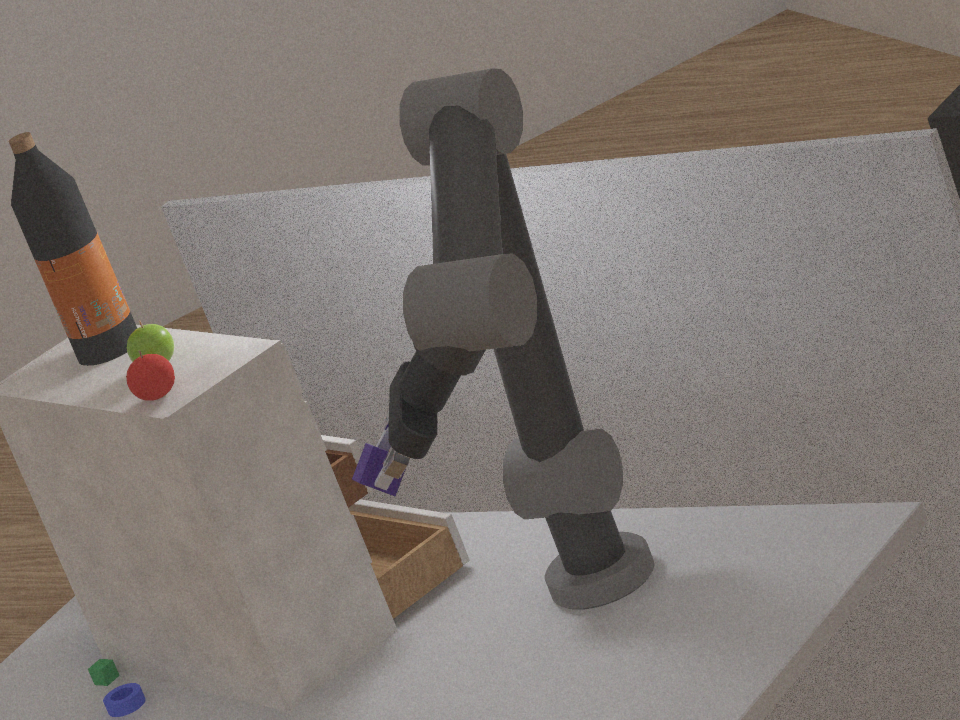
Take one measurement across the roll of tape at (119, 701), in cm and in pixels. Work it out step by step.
Real size ≈ 5.1 cm
Opposite edges: (107, 708), (142, 691)
Size in the image = sqrt((142 - 107)^2 + (708 - 691)^2) = 39 px
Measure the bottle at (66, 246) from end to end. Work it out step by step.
Real size ≈ 31.9 cm
Opposite edges: (18, 134), (114, 358)
Size in the image = sqrt((114 - 18)^2 + (358 - 134)^2) = 244 px
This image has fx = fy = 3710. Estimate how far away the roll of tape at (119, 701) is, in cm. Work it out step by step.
Depth = focal length * real size / size in the image = 3710 * 5.1 / 39 = 485.2 cm
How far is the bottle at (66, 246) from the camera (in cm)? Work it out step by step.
Depth = focal length * real size / size in the image = 3710 * 31.9 / 244 = 485.0 cm
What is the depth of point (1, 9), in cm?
783.3
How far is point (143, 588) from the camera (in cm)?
483.3
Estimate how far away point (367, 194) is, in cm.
524.6
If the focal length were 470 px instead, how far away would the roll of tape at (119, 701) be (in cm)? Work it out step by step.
Depth = focal length * real size / size in the image = 470 * 5.1 / 39 = 61.5 cm
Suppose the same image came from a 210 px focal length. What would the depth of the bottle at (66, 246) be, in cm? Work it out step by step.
Depth = focal length * real size / size in the image = 210 * 31.9 / 244 = 27.5 cm
